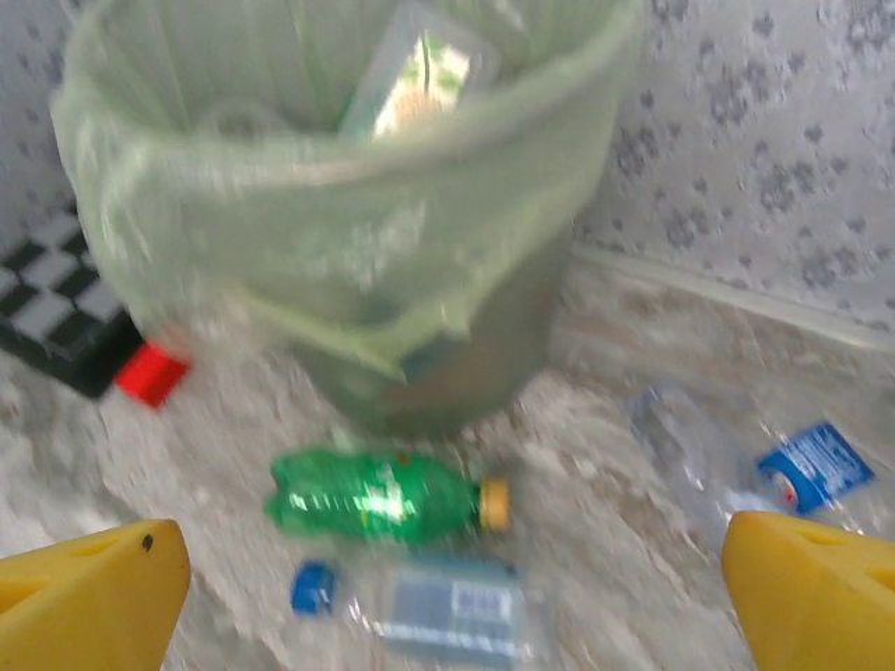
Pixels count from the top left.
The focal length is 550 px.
<question>If the camera photo were rotated 180 degrees, which side of the green soda bottle at (368, 495) would the small red block at (147, 378) appear on: left or right?</question>
<answer>right</answer>
<question>Suppose you trimmed away the right half of the picture. Would most of the small red block at (147, 378) remain?</question>
<answer>yes</answer>
